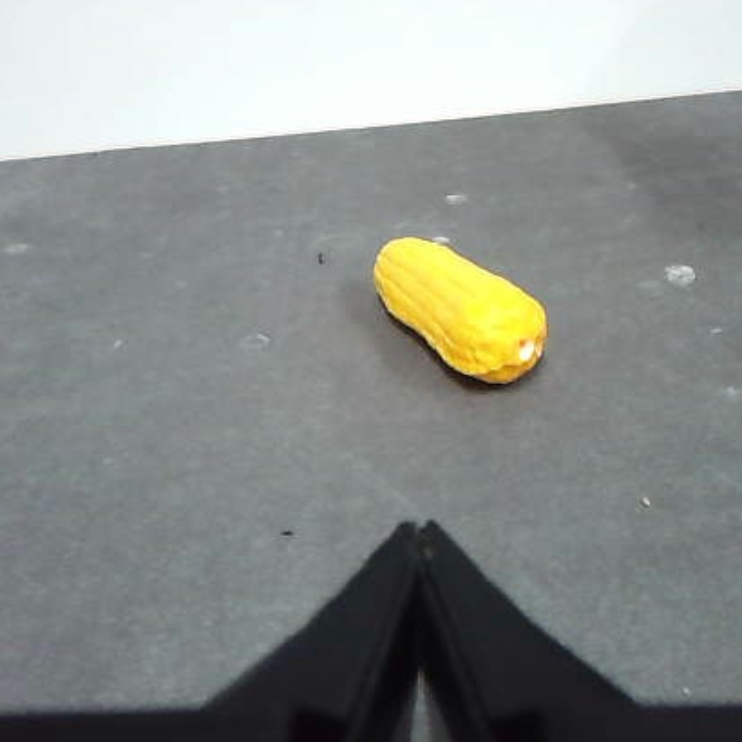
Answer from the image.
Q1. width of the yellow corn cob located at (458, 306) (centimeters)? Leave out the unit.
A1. 4.6

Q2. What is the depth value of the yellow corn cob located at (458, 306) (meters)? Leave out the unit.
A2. 0.364

